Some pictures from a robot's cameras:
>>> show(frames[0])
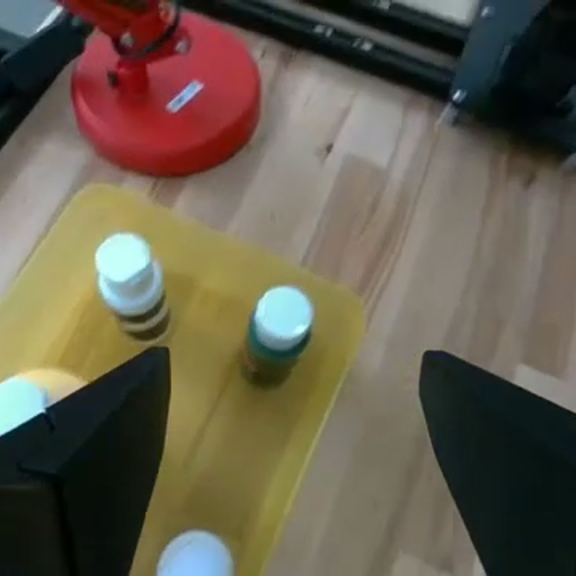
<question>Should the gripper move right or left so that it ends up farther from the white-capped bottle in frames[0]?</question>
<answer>right</answer>
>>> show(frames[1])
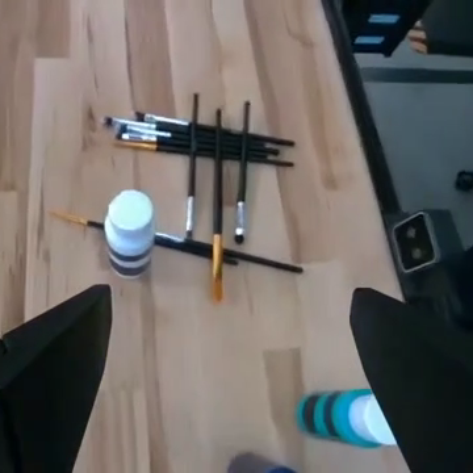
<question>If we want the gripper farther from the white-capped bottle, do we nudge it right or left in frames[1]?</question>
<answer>right</answer>
